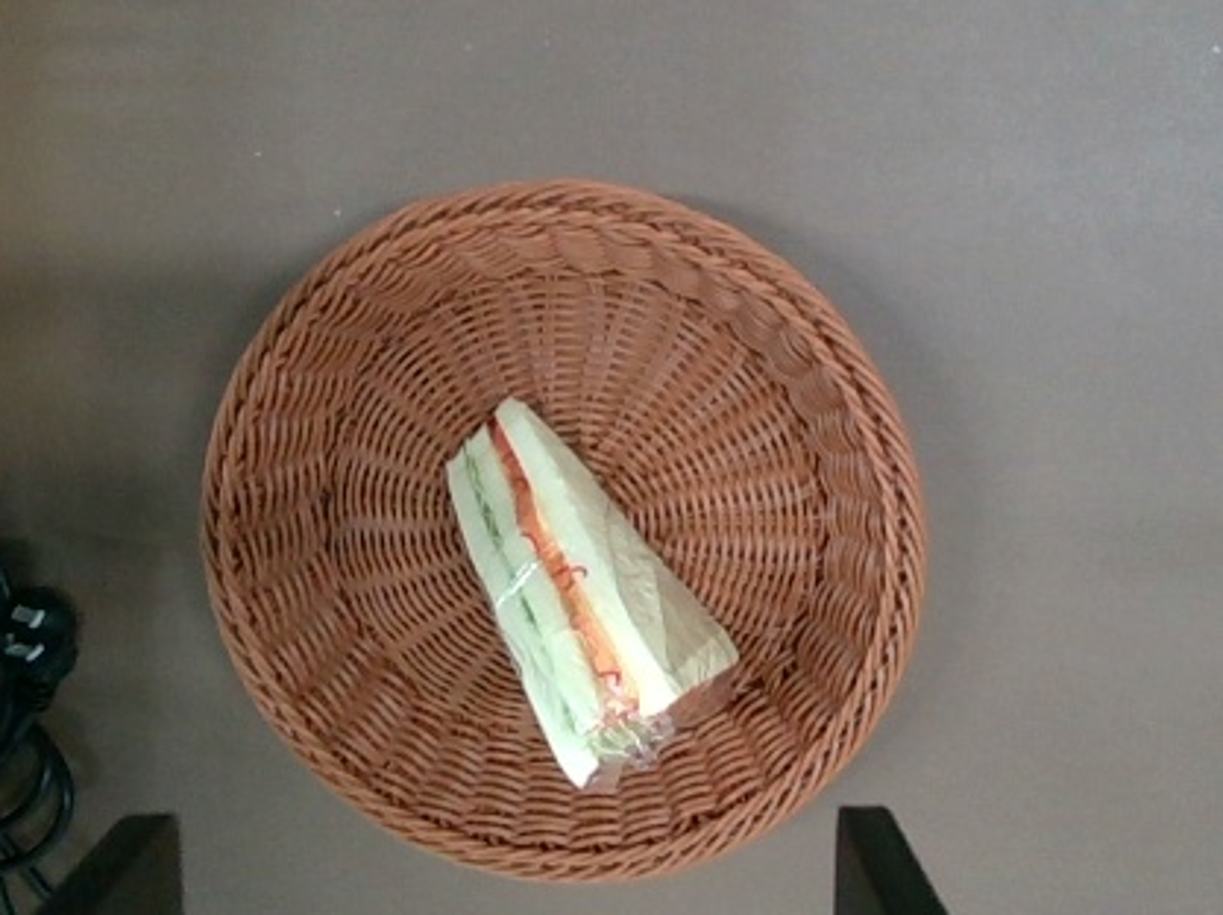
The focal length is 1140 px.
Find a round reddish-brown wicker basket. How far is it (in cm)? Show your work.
Position in the image: (725, 403)
Edge pixels: (206, 530), (922, 530)
Size in pixels = 922 - 206 = 716 px
True size ≈ 28.5 cm
Depth = focal length * true size / size in pixels = 1140 * 28.5 / 716 = 45.4 cm
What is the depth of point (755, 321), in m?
0.451
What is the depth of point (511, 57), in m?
0.475
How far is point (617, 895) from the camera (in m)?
0.537
